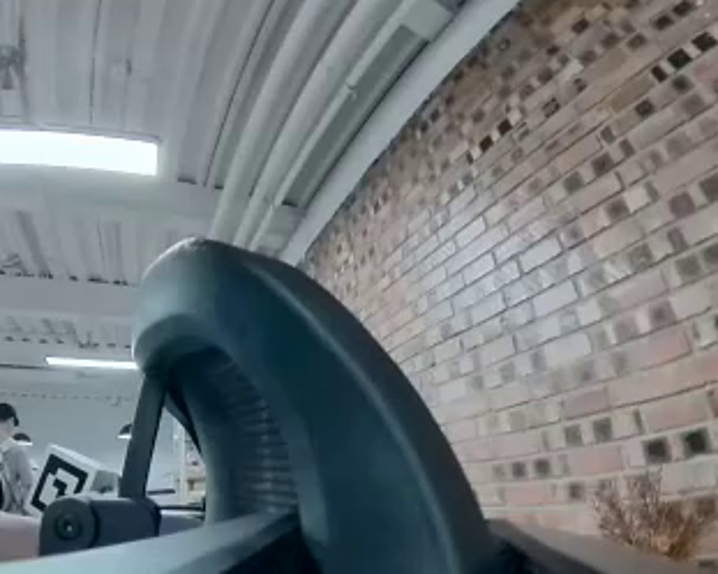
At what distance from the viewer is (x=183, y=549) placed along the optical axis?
0.062 m

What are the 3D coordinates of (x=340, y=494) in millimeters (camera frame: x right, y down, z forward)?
(-6, 51, 76)

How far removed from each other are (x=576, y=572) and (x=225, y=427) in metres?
0.145

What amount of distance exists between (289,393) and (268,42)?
2.536 metres

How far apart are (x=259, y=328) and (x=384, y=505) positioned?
58mm

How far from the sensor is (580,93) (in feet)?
3.536

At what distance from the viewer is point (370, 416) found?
76 mm

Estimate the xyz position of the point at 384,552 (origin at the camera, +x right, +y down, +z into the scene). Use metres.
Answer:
(0.005, 0.062, 0.067)

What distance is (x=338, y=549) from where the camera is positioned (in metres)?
0.073

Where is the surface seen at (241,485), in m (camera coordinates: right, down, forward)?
(-0.055, 0.087, 0.137)

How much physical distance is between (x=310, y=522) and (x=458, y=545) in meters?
0.040

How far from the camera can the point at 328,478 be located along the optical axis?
7.8 centimetres

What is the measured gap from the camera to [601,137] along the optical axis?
3.280 ft

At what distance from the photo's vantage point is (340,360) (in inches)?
3.22

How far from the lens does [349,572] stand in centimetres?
7.0

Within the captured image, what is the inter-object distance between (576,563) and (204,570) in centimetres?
8.2

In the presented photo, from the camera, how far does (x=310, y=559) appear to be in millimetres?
76
